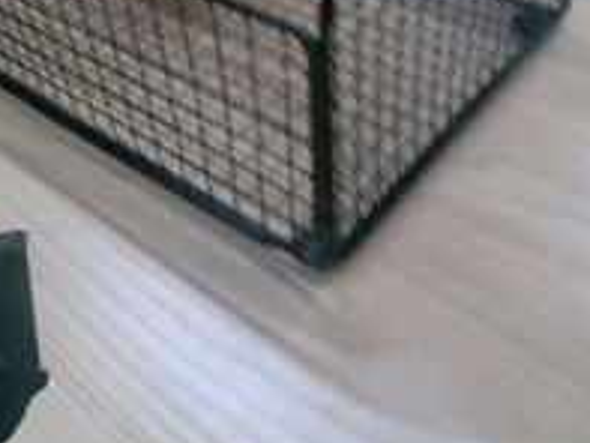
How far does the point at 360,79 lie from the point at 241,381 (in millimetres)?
158

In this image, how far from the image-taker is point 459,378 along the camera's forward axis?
0.698ft

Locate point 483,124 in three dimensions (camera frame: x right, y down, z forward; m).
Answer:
(0.083, -0.043, 0.289)

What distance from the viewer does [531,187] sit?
0.264m

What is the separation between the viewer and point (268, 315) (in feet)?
0.758

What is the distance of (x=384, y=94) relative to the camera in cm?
30.0

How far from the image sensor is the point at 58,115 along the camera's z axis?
0.299m

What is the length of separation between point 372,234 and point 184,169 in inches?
3.37

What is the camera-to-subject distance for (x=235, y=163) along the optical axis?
0.909ft

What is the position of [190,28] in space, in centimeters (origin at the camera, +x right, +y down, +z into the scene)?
(-5.5, -10.2, 34.0)

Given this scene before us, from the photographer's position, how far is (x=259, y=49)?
0.325 meters

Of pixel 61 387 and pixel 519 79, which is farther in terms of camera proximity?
pixel 519 79

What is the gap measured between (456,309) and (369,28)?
0.557ft

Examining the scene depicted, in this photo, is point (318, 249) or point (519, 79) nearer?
point (318, 249)

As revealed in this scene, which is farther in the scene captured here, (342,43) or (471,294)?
(342,43)

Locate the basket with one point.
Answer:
(312, 103)

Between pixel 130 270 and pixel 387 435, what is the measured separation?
112 millimetres

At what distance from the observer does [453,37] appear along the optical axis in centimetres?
32.7
